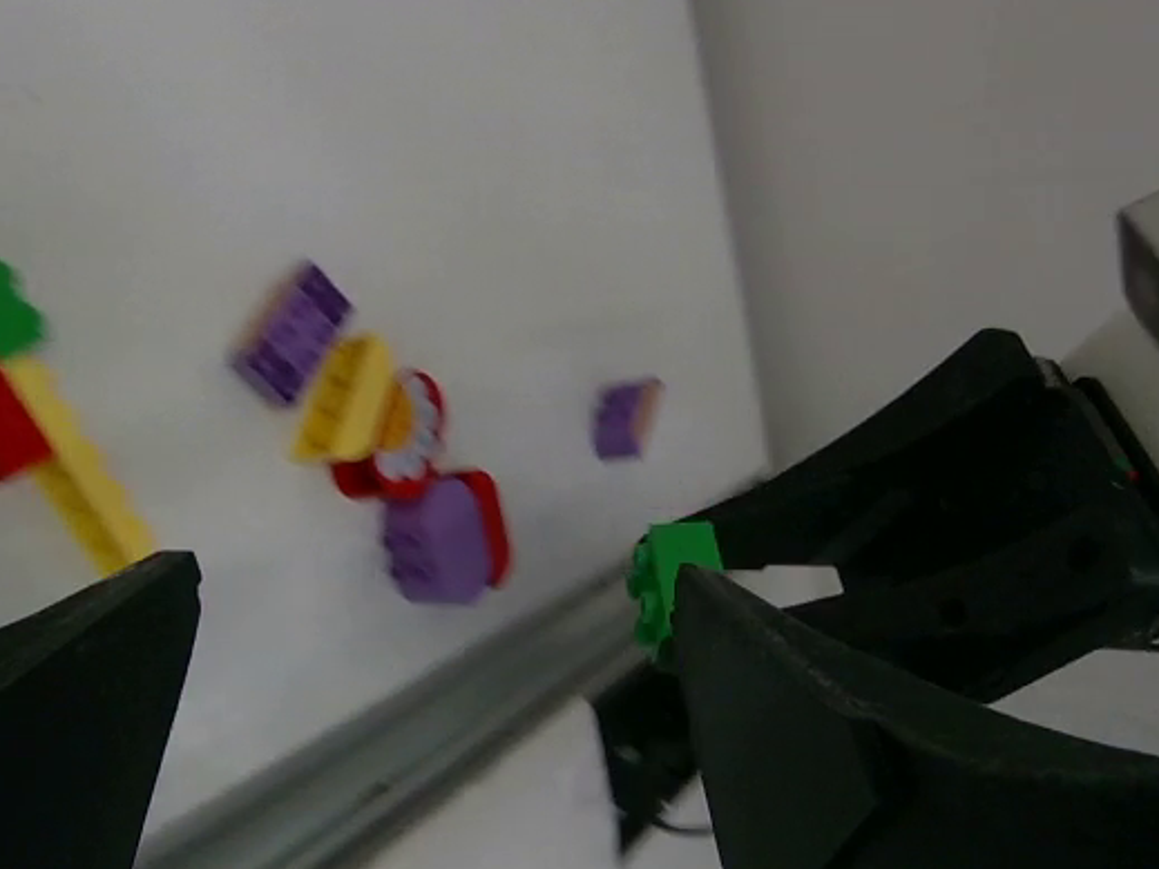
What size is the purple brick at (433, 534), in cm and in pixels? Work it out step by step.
Physical span ≈ 5.3 cm
Opposite edges: (424, 495), (449, 602)
Span in the image = √((449 − 424)² + (602 − 495)²) = 110 px
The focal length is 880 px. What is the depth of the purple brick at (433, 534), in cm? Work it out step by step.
Distance from the camera = focal length × physical span ÷ span in the image = 880 × 5.3 ÷ 110 = 42.4 cm
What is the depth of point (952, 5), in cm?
66.6
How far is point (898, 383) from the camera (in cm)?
75.8
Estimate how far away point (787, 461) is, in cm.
83.9
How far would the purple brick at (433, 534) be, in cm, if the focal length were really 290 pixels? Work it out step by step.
Distance from the camera = focal length × physical span ÷ span in the image = 290 × 5.3 ÷ 110 = 14.0 cm
